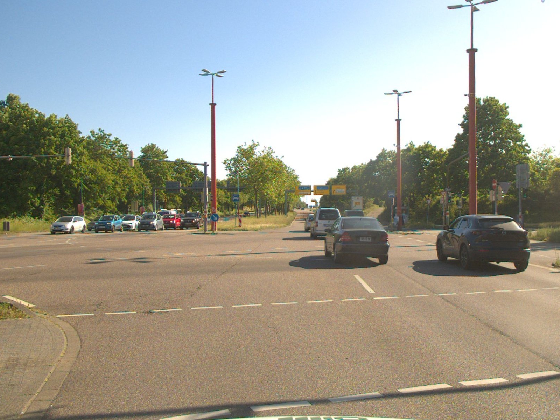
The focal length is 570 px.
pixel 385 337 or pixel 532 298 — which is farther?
pixel 532 298

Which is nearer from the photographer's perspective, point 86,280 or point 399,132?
point 86,280

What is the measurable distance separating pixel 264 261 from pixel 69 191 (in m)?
60.3

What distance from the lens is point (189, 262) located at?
696 inches

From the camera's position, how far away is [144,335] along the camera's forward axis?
7.36 metres

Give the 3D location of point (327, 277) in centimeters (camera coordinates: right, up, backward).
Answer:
(115, -156, -1372)

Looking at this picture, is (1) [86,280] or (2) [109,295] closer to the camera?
(2) [109,295]

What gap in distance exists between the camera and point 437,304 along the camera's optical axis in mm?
9876

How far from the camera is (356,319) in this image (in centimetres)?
848

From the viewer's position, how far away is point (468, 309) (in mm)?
9410

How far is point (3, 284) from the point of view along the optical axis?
12.2 metres

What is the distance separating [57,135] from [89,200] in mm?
13091

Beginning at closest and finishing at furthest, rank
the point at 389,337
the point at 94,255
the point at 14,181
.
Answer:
1. the point at 389,337
2. the point at 94,255
3. the point at 14,181

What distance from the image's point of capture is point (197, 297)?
418 inches

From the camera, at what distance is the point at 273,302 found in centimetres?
1002

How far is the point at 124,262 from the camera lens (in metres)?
17.8

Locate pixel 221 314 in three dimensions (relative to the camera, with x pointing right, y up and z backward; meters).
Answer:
(-0.93, -1.58, -9.02)

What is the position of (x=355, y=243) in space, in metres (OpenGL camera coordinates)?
(2.20, -0.94, -16.52)

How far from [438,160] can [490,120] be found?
9045mm

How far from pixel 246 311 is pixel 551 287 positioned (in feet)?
23.0

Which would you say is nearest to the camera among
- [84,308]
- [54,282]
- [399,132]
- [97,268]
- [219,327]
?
[219,327]

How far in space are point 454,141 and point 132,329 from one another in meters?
66.7

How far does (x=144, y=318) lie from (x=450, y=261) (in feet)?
40.4
